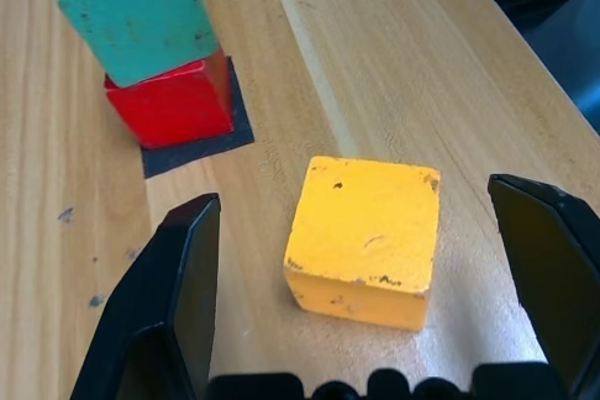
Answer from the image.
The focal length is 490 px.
what is distance of the yellow block to the camera
Options: 31.1 inches | 9.6 inches | 5.4 inches | 17.3 inches
Answer: 5.4 inches
Estimate the yellow block's real width, not how big it looks in the image.
Options: 1.6 inches | 2.4 inches
Answer: 1.6 inches
